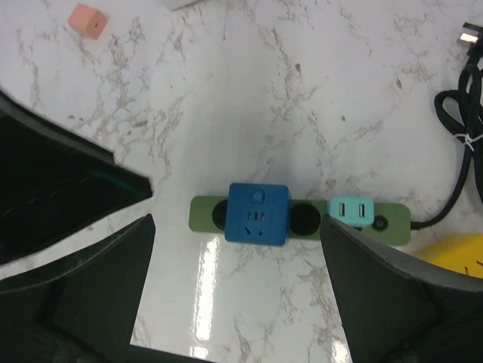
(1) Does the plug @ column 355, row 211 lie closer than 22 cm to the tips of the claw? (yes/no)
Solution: yes
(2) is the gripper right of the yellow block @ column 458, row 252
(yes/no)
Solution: no
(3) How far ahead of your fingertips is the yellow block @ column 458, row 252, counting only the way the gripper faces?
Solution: around 4.3 cm
